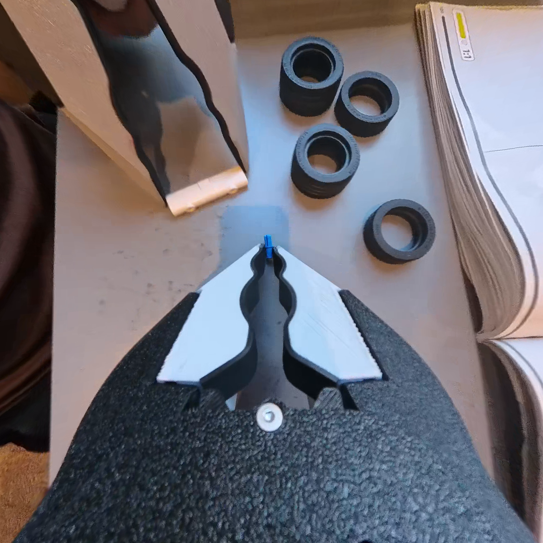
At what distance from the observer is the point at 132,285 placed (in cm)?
15.2

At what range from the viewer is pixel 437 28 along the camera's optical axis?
0.562 ft

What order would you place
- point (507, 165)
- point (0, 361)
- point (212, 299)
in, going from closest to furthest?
point (212, 299) < point (507, 165) < point (0, 361)

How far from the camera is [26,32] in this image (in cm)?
9.1

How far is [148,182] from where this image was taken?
0.453 ft

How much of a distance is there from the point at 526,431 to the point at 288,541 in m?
0.174

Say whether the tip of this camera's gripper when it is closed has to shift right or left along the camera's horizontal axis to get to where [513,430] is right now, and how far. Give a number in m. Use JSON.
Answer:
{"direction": "right", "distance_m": 0.154}

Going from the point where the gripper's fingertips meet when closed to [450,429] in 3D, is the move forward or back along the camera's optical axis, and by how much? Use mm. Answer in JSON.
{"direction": "back", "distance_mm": 99}

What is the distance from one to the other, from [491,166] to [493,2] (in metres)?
0.175

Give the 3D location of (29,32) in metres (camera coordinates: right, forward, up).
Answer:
(-0.097, 0.091, 0.096)

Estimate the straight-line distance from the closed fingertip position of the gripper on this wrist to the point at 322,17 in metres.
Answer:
0.202

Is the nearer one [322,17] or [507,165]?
[507,165]

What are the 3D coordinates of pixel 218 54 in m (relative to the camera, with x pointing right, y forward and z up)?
(-0.027, 0.116, 0.110)

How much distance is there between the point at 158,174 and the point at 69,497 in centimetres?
17.1

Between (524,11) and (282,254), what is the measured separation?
291 millimetres

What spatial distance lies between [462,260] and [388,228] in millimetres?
55

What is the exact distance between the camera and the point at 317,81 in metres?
0.179

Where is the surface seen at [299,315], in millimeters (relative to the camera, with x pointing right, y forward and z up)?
(10, 85, -16)

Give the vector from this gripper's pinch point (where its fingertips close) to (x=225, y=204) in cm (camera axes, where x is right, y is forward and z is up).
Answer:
(-3.2, 1.0, 3.4)

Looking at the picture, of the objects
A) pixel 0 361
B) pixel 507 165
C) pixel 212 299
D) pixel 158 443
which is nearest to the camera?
pixel 158 443

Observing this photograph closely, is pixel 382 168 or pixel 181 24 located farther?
pixel 382 168

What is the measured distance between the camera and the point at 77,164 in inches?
6.43

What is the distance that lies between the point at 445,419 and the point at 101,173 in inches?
8.77

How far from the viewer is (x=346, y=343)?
7.4 centimetres

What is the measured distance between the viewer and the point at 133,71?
175mm

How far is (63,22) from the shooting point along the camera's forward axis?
0.093 metres

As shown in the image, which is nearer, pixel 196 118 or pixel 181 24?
pixel 181 24
